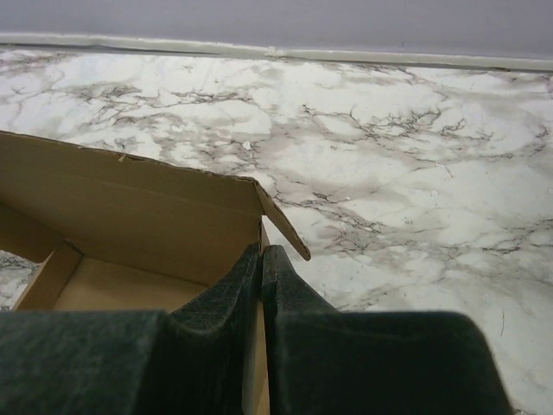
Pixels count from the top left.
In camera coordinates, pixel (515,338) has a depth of 245 millimetres.
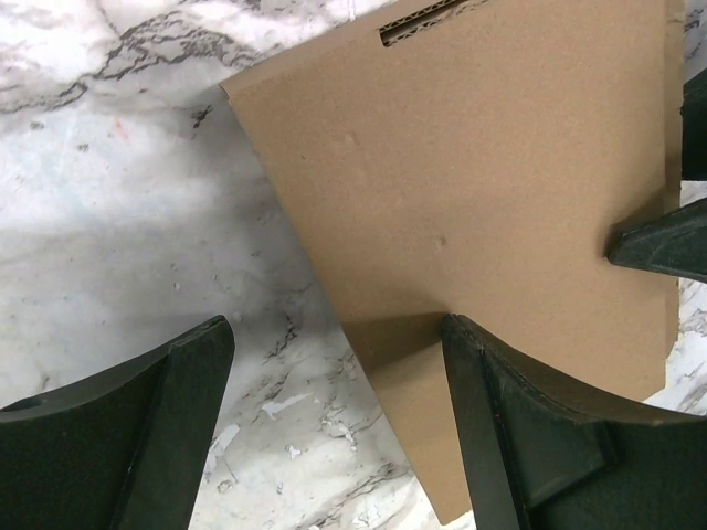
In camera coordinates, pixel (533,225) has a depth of 145 millimetres.
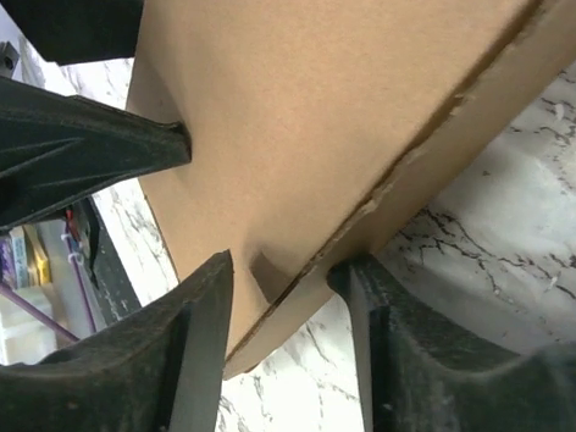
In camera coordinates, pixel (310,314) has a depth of 173 millimetres.
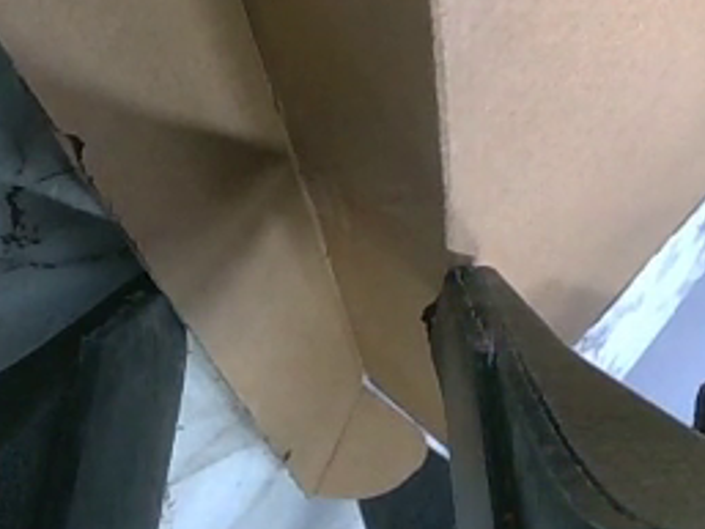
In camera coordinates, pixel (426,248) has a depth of 144 millimetres.
